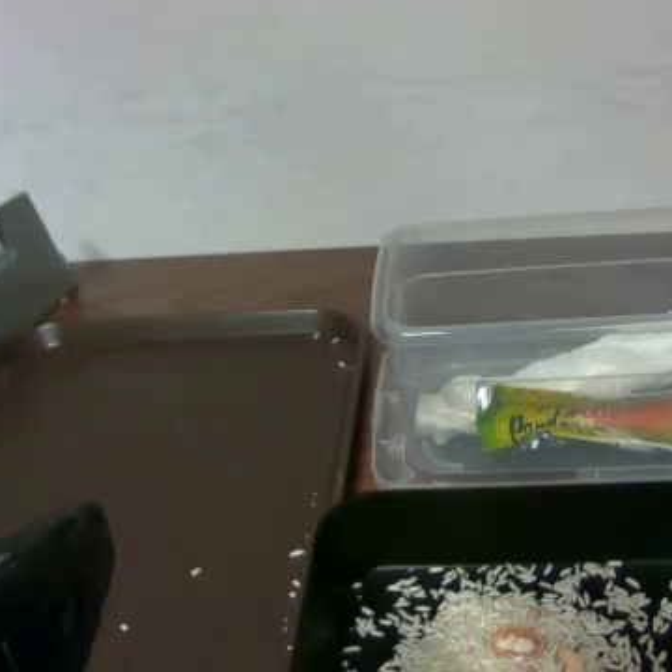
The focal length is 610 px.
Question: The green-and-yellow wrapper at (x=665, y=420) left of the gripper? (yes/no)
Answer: No

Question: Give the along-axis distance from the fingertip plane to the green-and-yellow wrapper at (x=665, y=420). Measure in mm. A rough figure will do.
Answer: 210 mm

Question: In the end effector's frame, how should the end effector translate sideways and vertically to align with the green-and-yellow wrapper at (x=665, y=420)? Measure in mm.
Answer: 143 mm to the right, then 110 mm down

